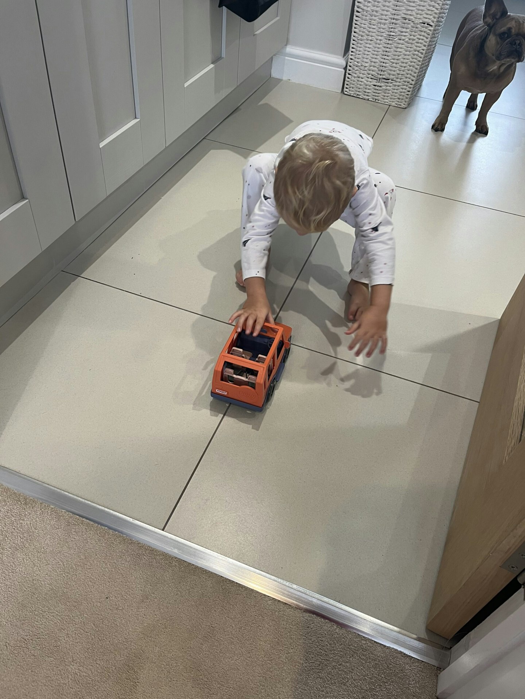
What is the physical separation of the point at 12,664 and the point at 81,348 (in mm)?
570

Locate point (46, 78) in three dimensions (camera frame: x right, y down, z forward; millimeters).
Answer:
(-387, -487, 939)

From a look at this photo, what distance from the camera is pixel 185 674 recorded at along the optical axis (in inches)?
27.9

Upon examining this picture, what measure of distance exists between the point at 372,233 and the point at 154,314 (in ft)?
1.64

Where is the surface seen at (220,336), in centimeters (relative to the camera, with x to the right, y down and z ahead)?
(-9, -3, 113)

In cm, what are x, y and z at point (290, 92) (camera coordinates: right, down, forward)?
(11, -102, 208)

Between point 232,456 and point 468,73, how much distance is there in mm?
1533

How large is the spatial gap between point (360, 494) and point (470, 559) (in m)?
0.26

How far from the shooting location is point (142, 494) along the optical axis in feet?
2.88

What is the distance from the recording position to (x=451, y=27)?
9.34 feet

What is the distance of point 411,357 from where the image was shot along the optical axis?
114 cm

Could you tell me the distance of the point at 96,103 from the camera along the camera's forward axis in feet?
3.67

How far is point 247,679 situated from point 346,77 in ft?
6.85

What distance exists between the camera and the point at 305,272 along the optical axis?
131cm

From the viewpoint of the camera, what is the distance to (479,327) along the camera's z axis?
1213mm

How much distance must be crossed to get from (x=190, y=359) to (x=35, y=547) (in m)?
0.44

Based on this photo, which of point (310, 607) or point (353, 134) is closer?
point (310, 607)

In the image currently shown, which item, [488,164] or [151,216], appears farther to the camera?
[488,164]

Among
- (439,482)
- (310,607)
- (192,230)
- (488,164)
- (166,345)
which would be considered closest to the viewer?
(310,607)

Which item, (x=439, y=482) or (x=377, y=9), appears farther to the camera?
(x=377, y=9)

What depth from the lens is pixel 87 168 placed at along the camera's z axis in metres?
1.14

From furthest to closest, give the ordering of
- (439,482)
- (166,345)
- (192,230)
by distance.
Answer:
(192,230)
(166,345)
(439,482)

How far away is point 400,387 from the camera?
1080 millimetres
